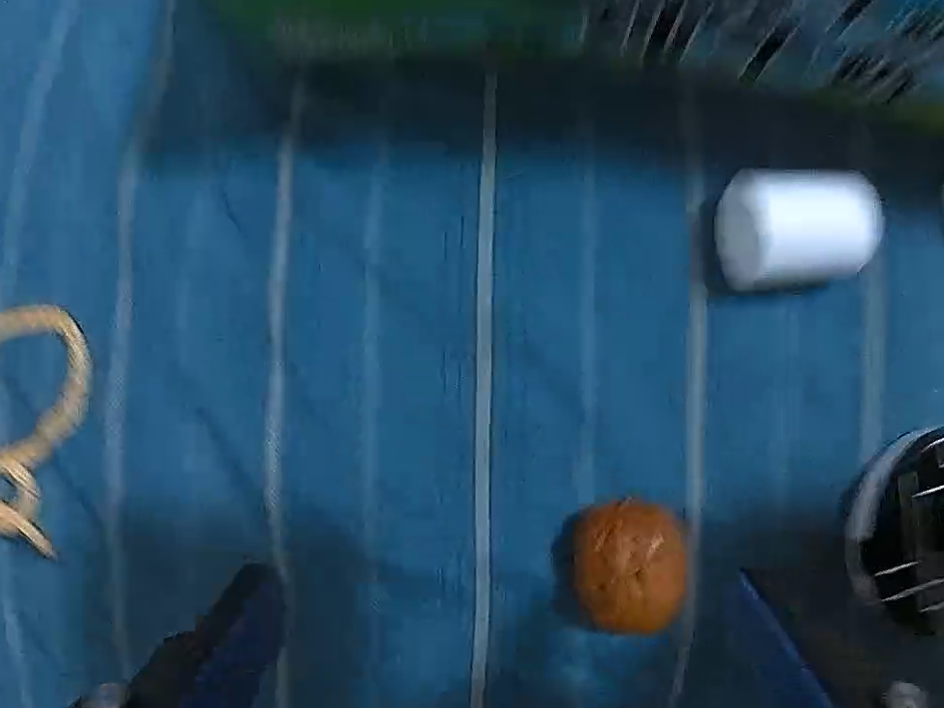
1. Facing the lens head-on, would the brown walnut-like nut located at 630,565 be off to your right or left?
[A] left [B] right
A
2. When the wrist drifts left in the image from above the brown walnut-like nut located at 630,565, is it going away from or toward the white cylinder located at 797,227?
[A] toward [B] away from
B
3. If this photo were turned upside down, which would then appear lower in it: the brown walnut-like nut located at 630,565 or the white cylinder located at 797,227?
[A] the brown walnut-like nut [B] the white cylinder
B
